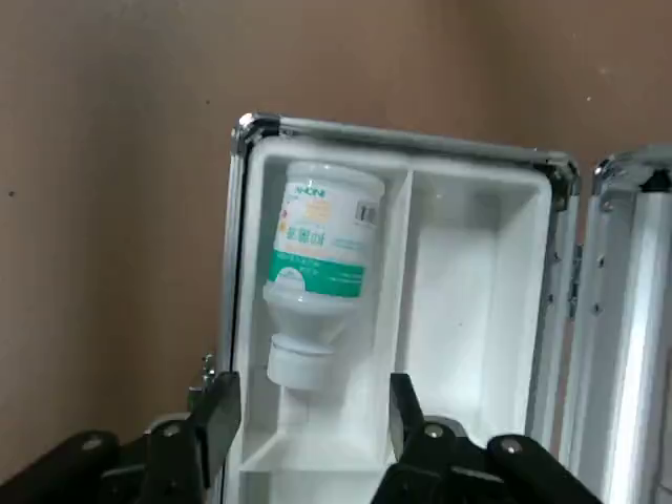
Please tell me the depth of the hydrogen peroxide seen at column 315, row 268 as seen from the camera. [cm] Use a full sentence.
The camera sees the hydrogen peroxide seen at column 315, row 268 at a depth of 17 cm.

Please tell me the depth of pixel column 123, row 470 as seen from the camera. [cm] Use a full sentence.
The camera sees pixel column 123, row 470 at a depth of 10 cm.

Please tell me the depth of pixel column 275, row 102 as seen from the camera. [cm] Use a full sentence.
The camera sees pixel column 275, row 102 at a depth of 28 cm.

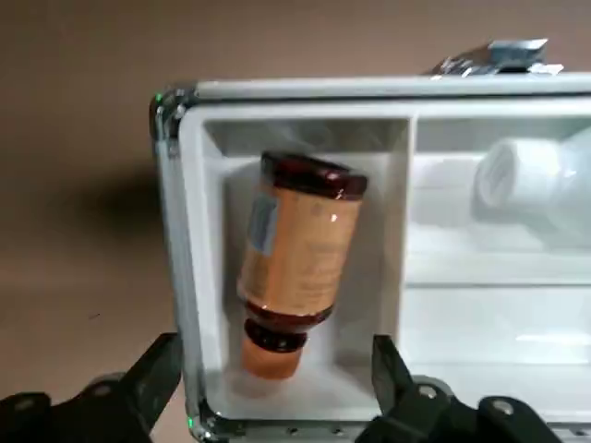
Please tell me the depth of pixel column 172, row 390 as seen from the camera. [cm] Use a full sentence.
The camera sees pixel column 172, row 390 at a depth of 13 cm.

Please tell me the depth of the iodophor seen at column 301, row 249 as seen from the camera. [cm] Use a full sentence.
The camera sees the iodophor seen at column 301, row 249 at a depth of 13 cm.

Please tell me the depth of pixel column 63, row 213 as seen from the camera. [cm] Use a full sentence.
The camera sees pixel column 63, row 213 at a depth of 26 cm.

